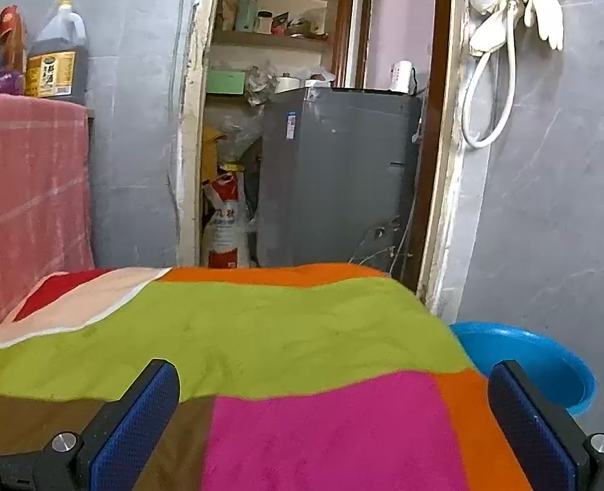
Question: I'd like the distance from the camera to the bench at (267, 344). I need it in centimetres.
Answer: 32.9 centimetres

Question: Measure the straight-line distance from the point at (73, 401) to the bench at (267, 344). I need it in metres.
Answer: 0.180 metres

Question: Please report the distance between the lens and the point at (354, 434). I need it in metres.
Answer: 0.220 metres

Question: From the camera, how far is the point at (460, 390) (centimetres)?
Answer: 25.4 centimetres

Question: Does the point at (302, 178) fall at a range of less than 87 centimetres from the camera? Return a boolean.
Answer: False

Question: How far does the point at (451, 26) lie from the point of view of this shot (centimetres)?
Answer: 88.2 centimetres

